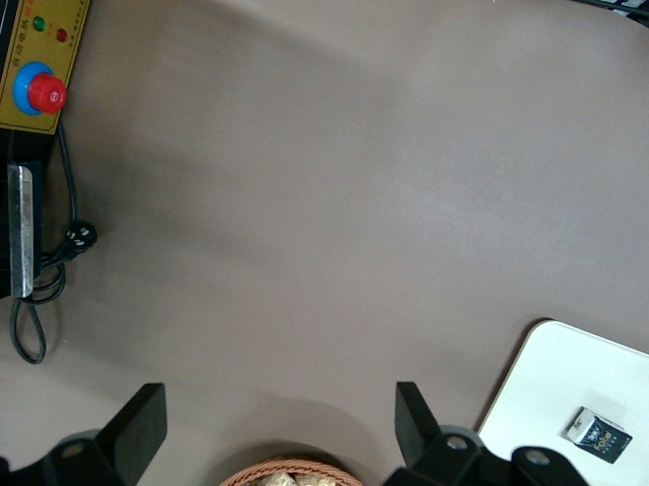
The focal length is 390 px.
Query: Tell me if the cream-beige tray at (x=553, y=385) is beyond 0.91 m from the camera.
Result: no
Query: Tell me if point (x=607, y=345) is beyond 0.2 m from the camera.
Result: yes
Query: Tell me if point (x=425, y=67) is beyond 1 m from the camera.
Result: no
